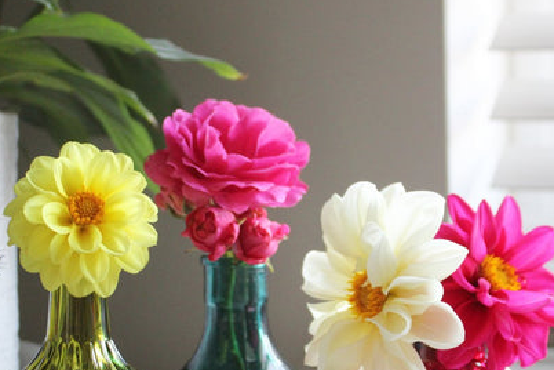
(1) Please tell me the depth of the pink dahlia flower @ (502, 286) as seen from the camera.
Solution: 772 mm.
